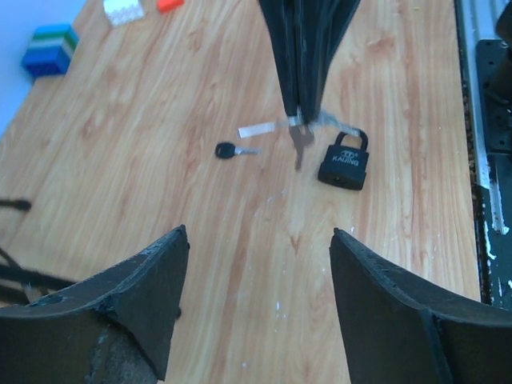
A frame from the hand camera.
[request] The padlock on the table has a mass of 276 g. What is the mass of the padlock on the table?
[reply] The padlock has a mass of 276 g.
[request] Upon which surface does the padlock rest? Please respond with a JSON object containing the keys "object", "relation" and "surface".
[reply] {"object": "padlock", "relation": "on", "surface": "wooden tabletop"}
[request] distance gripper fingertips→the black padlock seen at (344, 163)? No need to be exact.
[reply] 0.30 meters
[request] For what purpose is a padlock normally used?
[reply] Securing things against unauthorised access
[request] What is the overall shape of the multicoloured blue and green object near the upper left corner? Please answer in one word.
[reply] Cube
